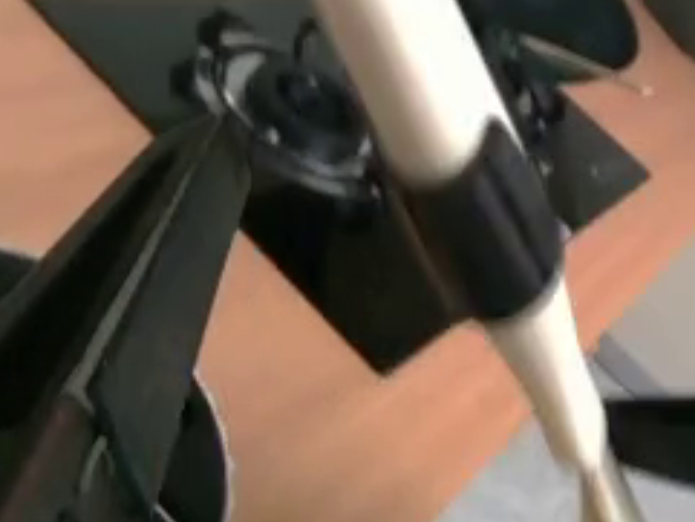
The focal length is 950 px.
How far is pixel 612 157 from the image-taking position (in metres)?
1.096

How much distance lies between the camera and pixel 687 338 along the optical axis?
5.906 feet

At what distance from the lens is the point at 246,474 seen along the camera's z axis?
21.57 inches

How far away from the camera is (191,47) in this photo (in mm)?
823

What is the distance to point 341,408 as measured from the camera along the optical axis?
62.8 centimetres

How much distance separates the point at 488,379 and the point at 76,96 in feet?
1.203

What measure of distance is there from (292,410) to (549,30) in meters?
0.724

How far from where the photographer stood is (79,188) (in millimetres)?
636

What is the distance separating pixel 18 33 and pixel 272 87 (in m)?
0.187

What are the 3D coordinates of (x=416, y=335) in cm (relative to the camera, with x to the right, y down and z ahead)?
(5.4, 5.6, 72.0)

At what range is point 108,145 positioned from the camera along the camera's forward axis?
68.0 centimetres

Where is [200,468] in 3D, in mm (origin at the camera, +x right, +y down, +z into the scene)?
(-41, 60, 291)

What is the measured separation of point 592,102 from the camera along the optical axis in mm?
1180

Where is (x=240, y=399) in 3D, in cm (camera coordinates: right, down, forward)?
(-6.0, 8.0, 58.4)

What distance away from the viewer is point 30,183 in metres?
0.619
